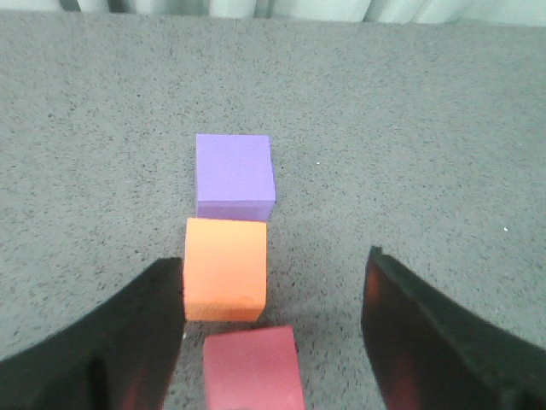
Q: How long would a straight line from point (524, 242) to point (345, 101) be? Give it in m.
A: 0.230 metres
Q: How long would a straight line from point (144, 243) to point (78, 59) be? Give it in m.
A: 0.209 metres
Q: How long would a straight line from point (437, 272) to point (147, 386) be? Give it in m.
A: 0.349 metres
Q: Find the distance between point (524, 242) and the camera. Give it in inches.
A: 16.5 inches
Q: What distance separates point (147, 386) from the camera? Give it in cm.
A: 8.9 centimetres
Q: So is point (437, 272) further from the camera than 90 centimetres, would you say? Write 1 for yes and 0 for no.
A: 0
